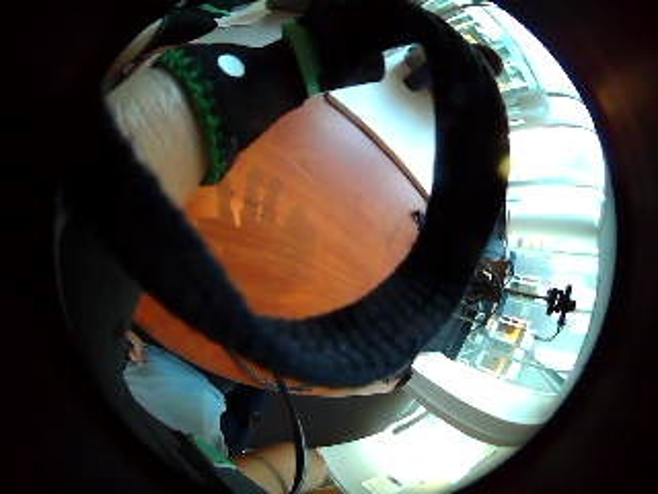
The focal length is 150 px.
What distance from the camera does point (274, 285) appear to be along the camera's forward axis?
0.802 feet

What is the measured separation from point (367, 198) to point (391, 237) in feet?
0.348

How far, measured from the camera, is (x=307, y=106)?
0.260 metres

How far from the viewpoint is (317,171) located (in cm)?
27.2

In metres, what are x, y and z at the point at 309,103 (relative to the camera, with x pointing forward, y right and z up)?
(0.262, -0.052, 0.286)

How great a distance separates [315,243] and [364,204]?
130 millimetres

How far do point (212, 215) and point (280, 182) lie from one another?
125mm

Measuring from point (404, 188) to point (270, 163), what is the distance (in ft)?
1.015

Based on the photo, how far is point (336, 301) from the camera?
28.8cm

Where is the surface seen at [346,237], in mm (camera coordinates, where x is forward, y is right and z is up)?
(295, 24, 0)

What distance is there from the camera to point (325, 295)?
0.280 metres

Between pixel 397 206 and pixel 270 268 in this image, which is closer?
pixel 270 268

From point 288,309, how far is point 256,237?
13.7 cm

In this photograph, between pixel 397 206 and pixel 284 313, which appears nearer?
pixel 284 313

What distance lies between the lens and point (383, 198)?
1.088ft

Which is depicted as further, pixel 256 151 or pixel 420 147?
pixel 420 147

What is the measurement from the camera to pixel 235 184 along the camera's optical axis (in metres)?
0.218

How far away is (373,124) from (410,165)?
0.456 ft

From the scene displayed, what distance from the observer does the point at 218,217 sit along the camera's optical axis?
0.687 feet

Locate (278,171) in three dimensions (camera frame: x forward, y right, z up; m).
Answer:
(0.245, -0.095, 0.114)

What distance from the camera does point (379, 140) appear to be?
12.77 inches
